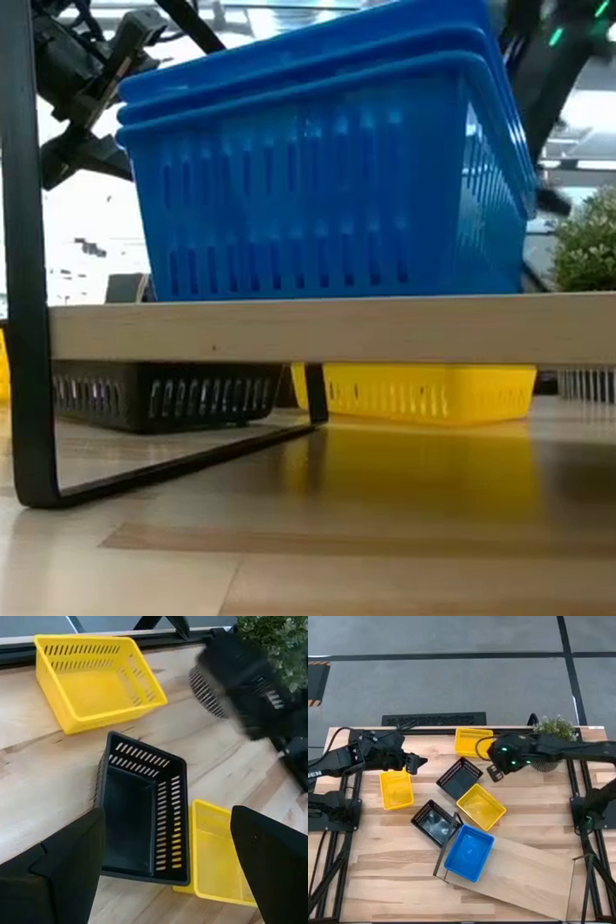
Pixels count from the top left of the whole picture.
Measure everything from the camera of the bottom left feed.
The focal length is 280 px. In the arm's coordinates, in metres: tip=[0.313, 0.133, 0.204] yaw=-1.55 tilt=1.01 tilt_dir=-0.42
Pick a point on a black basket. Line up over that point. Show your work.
Black basket: pixel (144, 811)
Spot straight below the gripper: (27, 886)
Error right in the picture ≈ 0.127 m
Error up in the picture ≈ 0.100 m
Picture right, in the arm's axes = (cos(yaw), sin(yaw)) = (cos(-1.55), sin(-1.55)) = (0.021, -1.000)
Picture up, in the arm's axes = (-sin(yaw), cos(yaw)) = (1.000, 0.021)
Move = error right * picture right + error up * picture up = 0.127 * (0.021, -1.000) + 0.100 * (1.000, 0.021) = (0.103, -0.125) m
Target = tip + move = (0.313, 0.133) + (0.103, -0.125) = (0.416, 0.008) m
Length of the move = sqrt(0.103^2 + (-0.125)^2) = 0.162 m
Lined up to begin with (within 0.02 m)? 0.162 >= 0.02, so no
